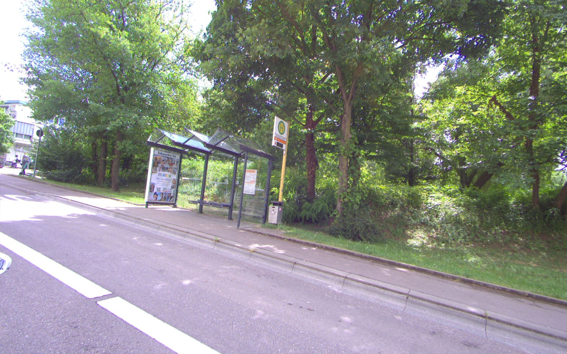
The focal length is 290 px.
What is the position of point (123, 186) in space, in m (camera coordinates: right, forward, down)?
(-11.06, 20.02, 0.10)

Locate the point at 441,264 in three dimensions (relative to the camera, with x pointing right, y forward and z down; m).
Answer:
(3.70, 6.86, 1.81)

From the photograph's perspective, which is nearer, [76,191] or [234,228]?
[234,228]

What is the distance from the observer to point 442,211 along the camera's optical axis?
11998 millimetres

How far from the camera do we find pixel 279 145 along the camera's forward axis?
9.49 metres

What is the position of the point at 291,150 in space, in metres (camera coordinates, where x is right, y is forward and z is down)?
(0.34, 13.97, -1.60)

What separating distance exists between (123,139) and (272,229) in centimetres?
1268

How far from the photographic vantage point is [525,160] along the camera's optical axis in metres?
9.20

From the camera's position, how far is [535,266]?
8.07 metres

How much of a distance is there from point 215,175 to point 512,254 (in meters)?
15.7

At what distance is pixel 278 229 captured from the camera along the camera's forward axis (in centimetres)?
917

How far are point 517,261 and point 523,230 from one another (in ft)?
8.07

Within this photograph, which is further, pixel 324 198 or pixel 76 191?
pixel 76 191

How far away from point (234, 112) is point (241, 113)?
326 millimetres

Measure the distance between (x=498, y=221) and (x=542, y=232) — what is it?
1.28 meters

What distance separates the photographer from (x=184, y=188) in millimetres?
18124

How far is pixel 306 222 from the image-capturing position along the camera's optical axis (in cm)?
1220

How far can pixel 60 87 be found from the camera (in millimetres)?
12392

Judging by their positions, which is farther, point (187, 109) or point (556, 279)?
point (187, 109)

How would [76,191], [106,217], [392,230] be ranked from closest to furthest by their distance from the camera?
[106,217] → [392,230] → [76,191]

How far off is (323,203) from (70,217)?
316 inches

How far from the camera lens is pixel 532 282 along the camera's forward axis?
6.08 metres

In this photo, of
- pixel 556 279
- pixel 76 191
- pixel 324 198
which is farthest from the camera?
pixel 76 191
